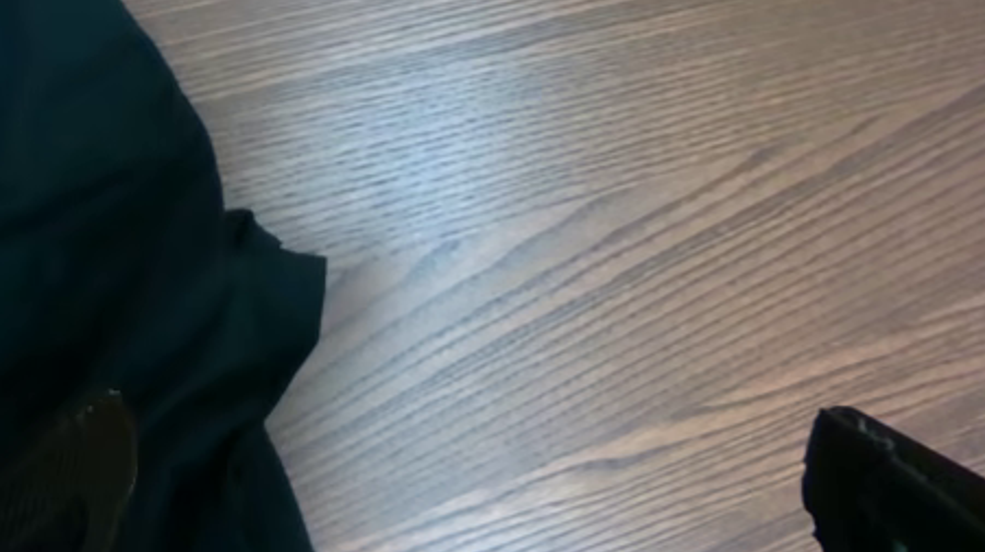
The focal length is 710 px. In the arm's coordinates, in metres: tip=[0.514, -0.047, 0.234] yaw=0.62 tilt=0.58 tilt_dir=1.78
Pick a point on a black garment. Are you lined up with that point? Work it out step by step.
Black garment: at (22, 269)
Spot straight below the gripper: (340, 287)
Gap right in the image: about -0.128 m
Gap up in the image: about 0.010 m
Image right, in the arm's axes = (cos(yaw), sin(yaw)) = (cos(0.62), sin(0.62)) = (0.814, 0.581)
Image up, in the arm's axes = (-sin(yaw), cos(yaw)) = (-0.581, 0.814)
Move = gap right * image right + gap up * image up = -0.128 * (0.814, 0.581) + 0.010 * (-0.581, 0.814) = (-0.110, -0.066) m
New position = tip + move = (0.514, -0.047) + (-0.110, -0.066) = (0.404, -0.113) m
Distance to move = sqrt((-0.110)^2 + (-0.066)^2) = 0.128 m
Lined up (within 0.02 m)? 0.128 >= 0.02, so no
